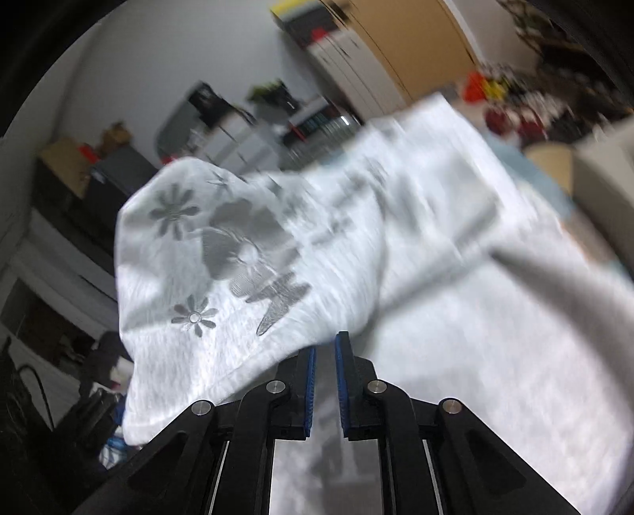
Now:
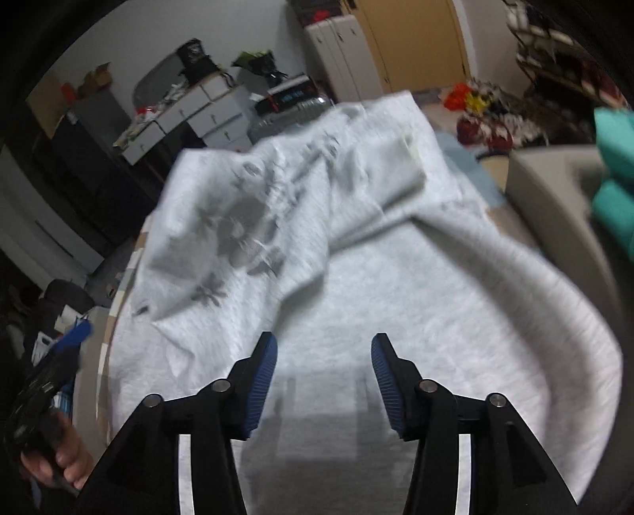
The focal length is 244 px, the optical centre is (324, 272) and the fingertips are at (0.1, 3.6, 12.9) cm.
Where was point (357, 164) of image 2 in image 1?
[414, 192]
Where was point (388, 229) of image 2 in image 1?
[467, 270]
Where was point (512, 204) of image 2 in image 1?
[583, 209]
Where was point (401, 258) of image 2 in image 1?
[486, 304]
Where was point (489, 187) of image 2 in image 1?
[554, 192]
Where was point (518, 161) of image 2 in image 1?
[584, 160]
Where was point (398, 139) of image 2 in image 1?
[454, 157]
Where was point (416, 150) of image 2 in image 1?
[476, 167]
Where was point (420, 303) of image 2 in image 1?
[511, 357]
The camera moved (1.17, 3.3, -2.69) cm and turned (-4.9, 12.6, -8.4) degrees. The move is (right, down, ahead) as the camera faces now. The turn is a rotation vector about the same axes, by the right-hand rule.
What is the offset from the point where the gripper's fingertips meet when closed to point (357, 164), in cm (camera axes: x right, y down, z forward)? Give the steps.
Match in image 1: (414, 192)
Lens distortion: too large to triangulate
Depth by eye ≈ 23.7 cm
Right of the camera ≈ 3.5 cm
Down from the camera ≈ -11.4 cm
Offset = (right, down, depth) - fingertips = (3.5, -11.4, 23.7) - (0.1, 3.6, 12.9) = (3.4, -15.0, 10.8) cm
Is that point where the fingertips would close? no
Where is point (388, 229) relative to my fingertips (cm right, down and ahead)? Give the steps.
Match in image 1: (467, 270)
Lens distortion: too large to triangulate
Depth by eye ≈ 20.1 cm
Right of the camera ≈ 5.5 cm
Down from the camera ≈ -3.7 cm
Offset = (right, down, depth) - fingertips = (5.5, -3.7, 20.1) - (0.1, 3.6, 12.9) = (5.4, -7.3, 7.2) cm
Is that point where the fingertips would close? no
